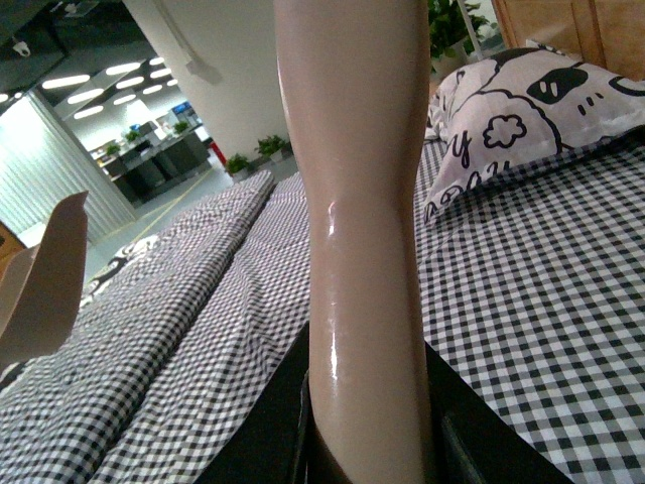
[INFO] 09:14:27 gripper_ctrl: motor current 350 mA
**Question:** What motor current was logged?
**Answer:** The logged motor current was 350 mA.

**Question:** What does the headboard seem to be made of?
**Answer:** It seems to be made of wood.

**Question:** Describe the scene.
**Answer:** A bed with black-and-white checked bedding and a cartoon-print pillow stands in a large indoor space. A smooth, glossy beige object rises through the middle of the view, with another beige piece at the left edge. Green plants, a counter and bright ceiling lights are visible in the background.

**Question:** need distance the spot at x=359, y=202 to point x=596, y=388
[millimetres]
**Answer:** 432

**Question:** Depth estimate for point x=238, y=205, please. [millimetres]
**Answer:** 1521

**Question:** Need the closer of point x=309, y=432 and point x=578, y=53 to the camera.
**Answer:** point x=309, y=432

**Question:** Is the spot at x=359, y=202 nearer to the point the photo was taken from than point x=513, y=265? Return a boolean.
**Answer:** true

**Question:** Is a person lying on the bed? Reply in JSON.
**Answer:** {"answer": "no"}

